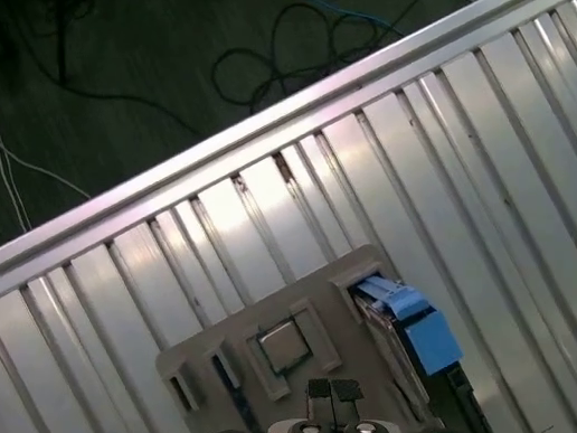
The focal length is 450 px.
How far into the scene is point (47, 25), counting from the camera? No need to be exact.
48 inches

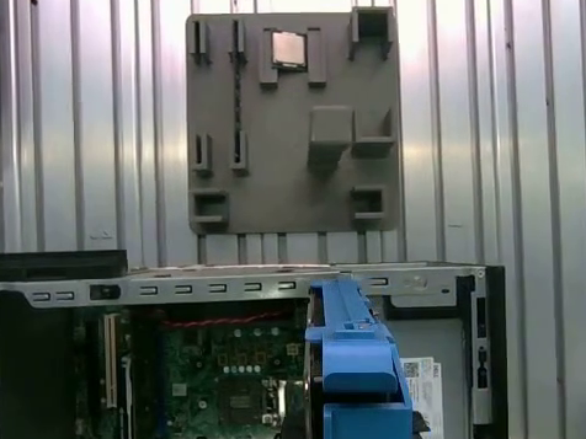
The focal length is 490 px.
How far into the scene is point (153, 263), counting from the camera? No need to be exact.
19 inches

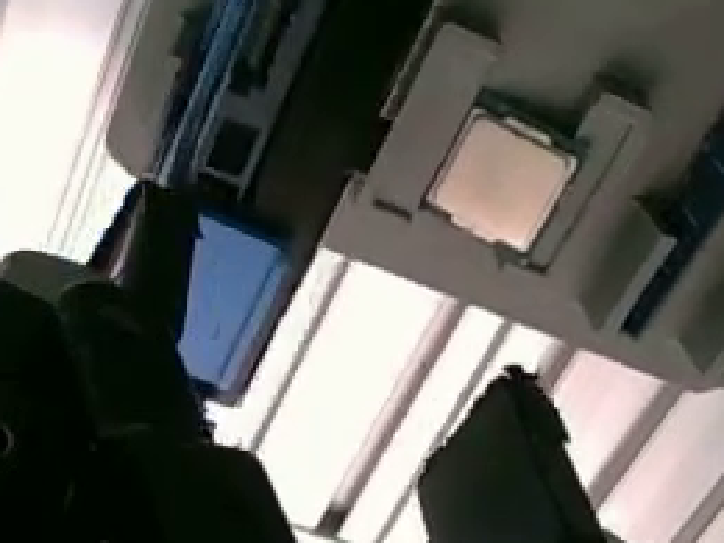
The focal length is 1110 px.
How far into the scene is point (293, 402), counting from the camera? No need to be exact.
14 inches

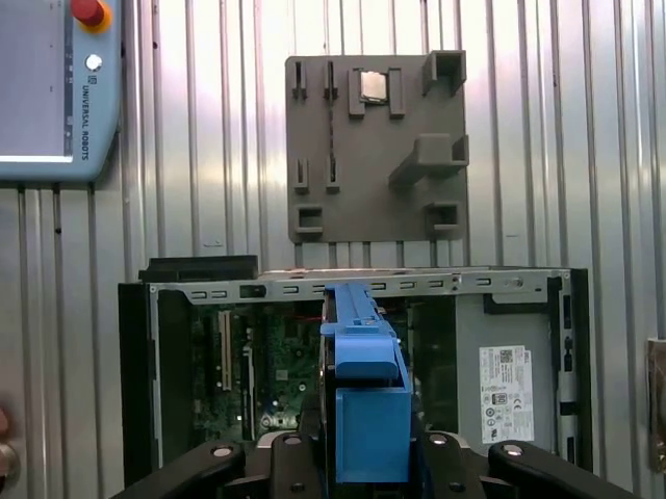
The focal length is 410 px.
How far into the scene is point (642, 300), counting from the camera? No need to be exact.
20 inches

